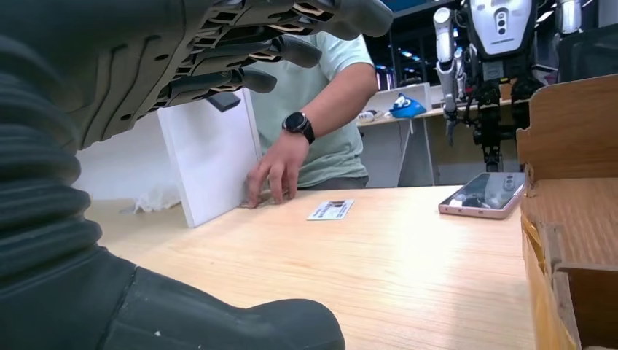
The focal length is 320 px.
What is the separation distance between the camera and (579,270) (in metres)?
0.109

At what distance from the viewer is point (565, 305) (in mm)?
102

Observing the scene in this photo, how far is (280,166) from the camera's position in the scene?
565 millimetres

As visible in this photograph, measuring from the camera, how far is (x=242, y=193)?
618 mm

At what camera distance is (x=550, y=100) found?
0.619ft

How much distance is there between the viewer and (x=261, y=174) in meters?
0.568

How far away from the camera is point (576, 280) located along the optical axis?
111 mm

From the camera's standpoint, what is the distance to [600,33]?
3.894 feet
